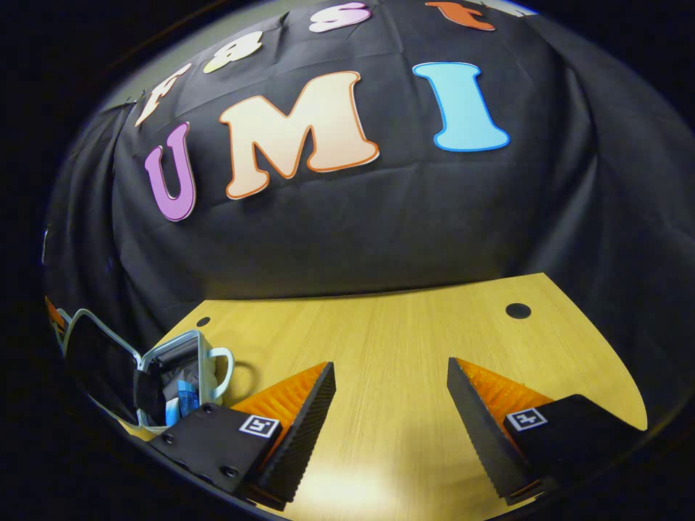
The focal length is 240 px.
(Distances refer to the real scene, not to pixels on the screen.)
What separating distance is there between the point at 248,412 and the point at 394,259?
46.3 centimetres

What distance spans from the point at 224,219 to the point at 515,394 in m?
0.635

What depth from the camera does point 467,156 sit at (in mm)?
390

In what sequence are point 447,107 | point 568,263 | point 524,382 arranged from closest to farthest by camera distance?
point 524,382 < point 447,107 < point 568,263

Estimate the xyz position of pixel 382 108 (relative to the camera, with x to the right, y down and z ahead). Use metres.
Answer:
(0.056, -0.373, 0.393)

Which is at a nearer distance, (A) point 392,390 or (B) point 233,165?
(A) point 392,390

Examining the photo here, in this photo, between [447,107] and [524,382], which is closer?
[524,382]

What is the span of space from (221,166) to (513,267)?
2.597 ft

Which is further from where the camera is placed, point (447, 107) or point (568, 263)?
point (568, 263)

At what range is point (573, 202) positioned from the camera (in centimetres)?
36.4

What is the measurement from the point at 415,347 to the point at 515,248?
0.365m

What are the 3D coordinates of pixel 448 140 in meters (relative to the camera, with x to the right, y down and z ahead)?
(0.196, -0.288, 0.388)

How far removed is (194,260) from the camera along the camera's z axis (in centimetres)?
60.9

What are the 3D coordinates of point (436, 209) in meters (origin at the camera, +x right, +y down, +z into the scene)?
(0.183, -0.124, 0.446)

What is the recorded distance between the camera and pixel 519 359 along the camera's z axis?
0.863ft

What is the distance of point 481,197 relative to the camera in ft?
1.369

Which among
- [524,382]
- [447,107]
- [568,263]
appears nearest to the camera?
[524,382]

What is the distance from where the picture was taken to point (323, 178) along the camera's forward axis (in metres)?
0.459

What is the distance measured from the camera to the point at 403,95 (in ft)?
1.227

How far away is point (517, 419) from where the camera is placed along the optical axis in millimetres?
49

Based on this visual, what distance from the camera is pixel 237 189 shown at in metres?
0.489

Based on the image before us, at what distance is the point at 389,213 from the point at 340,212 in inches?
4.03

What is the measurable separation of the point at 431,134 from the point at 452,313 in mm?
427
